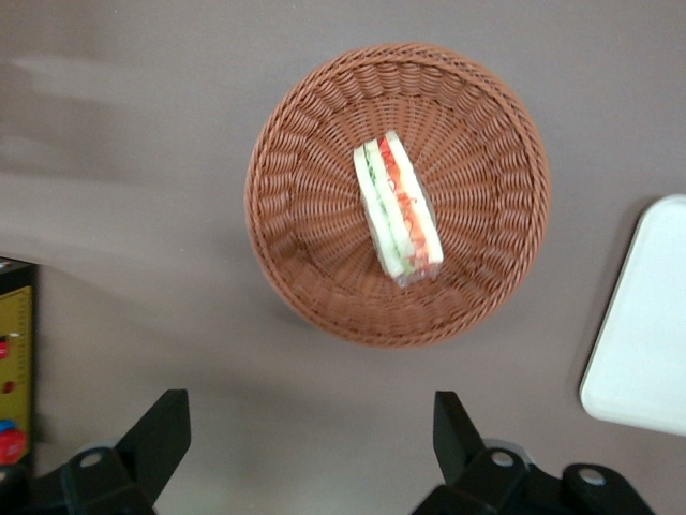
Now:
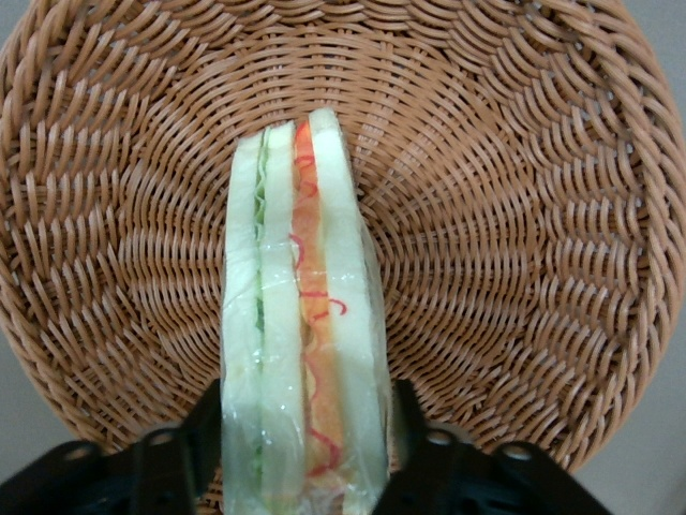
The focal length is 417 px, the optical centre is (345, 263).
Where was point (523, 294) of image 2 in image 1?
[490, 205]
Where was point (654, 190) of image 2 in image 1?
[527, 145]
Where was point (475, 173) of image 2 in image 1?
[458, 151]
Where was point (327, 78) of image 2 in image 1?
[387, 119]
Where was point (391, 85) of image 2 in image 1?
[416, 118]
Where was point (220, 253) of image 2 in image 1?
[342, 206]
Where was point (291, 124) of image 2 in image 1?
[375, 140]
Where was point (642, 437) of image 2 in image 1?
[567, 278]
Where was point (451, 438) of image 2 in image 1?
on the gripper
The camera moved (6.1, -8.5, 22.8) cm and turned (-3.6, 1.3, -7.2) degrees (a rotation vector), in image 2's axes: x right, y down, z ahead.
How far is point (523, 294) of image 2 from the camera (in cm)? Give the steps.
In image 1: (490, 205)
Lens distortion: small
Without the rotation = (490, 205) rotated by (3.6, -1.3, 7.2) degrees = (489, 197)
Disparity in y = 197 − 294 = -97 px
Pixels from centre = 197 − 263 = -66 px
Depth = (focal length × move down − pixels from centre × move ahead) / disparity = (417 × (-8.5) − (-66) × 22.8) / (-97) = (-3544.5 − (-1504.8)) / (-97) = -2039.7 / (-97) = 21.0 cm
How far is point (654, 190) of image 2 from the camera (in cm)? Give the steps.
In image 1: (527, 145)
Lens distortion: small
Without the rotation = (527, 145) rotated by (3.6, -1.3, 7.2) degrees = (534, 141)
Disparity in x = 534 − 654 = -120 px
Pixels from centre = 534 − 345 = 189 px
Depth = (focal length × move right − pixels from centre × move ahead) / disparity = (417 × 6.1 − 189 × 22.8) / (-120) = (2543.7 − 4309.2) / (-120) = -1765.5 / (-120) = 14.7 cm
